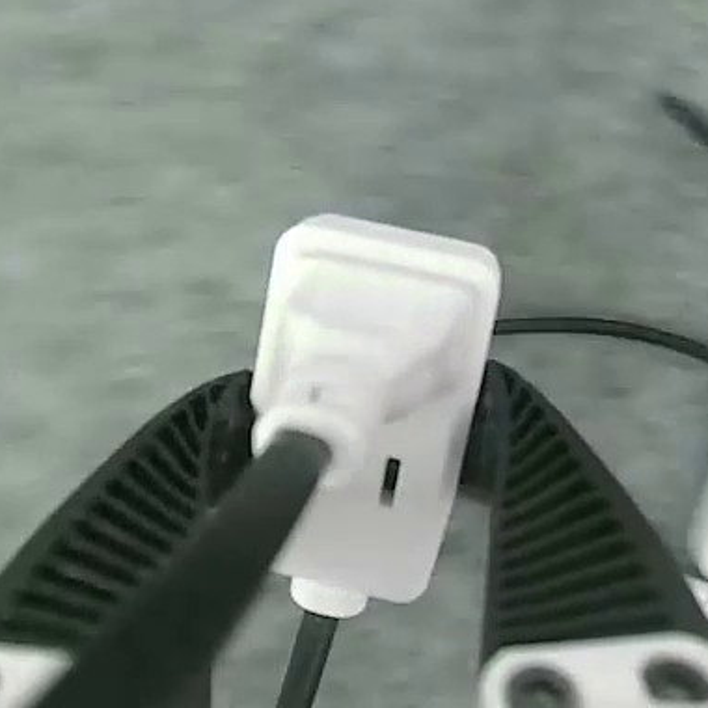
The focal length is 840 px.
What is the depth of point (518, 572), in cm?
9.0
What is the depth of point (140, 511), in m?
0.097
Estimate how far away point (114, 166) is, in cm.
20.1
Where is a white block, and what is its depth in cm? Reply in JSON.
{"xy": [379, 306], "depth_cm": 11.7}
